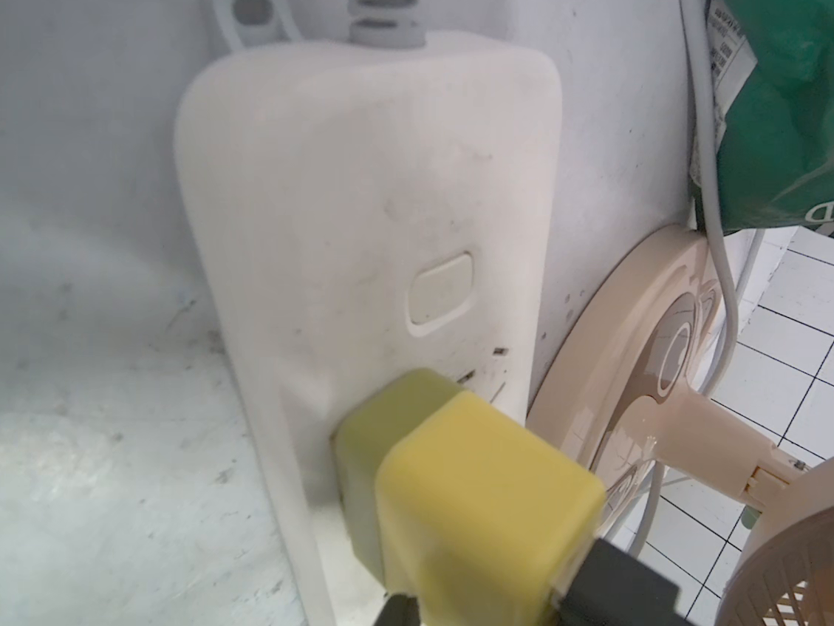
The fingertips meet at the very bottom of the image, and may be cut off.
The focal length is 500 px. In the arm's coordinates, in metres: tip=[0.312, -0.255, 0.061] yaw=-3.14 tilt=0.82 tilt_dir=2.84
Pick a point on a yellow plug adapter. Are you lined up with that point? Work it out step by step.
Yellow plug adapter: at (470, 507)
Where the gripper would land, going straight down: (453, 606)
Offset right in the picture ~ 0.003 m
Offset up in the picture ~ 0.030 m
Picture right, in the arm's axes = (cos(yaw), sin(yaw)) = (cos(-3.14), sin(-3.14)) = (-1.000, -0.002)
Picture up, in the arm's axes = (-sin(yaw), cos(yaw)) = (0.002, -1.000)
Move = offset right * picture right + offset up * picture up = 0.003 * (-1.000, -0.002) + 0.030 * (0.002, -1.000) = (-0.003, -0.030) m
New position = tip + move = (0.312, -0.255) + (-0.003, -0.030) = (0.309, -0.285) m
Length of the move = sqrt((-0.003)**2 + (-0.030)**2) = 0.030 m
Lined up (within 0.02 m)? 0.030 >= 0.02, so no
